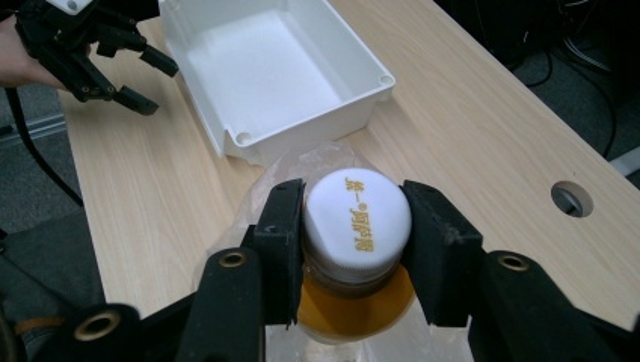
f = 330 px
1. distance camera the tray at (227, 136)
Around 13.4 in.
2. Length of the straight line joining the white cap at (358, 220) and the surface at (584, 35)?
Around 80.1 in.
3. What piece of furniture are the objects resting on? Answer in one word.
Table
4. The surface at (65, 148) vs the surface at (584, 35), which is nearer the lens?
The surface at (65, 148).
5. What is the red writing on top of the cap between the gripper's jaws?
The writing on the cap is gold or yellow rather than red, and it looks like Chinese characters.
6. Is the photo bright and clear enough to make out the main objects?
Yes, bright and mostly clear
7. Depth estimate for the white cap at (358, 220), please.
Around 3.2 in.
